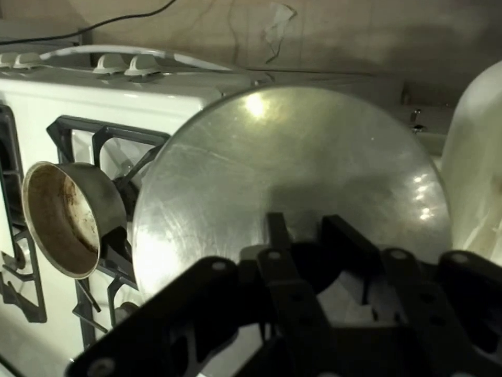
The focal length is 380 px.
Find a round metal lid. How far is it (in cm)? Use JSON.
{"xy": [296, 151], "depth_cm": 17.4}
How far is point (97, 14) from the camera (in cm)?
200.6
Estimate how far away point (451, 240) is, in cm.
16.9
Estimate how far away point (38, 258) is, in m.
0.77
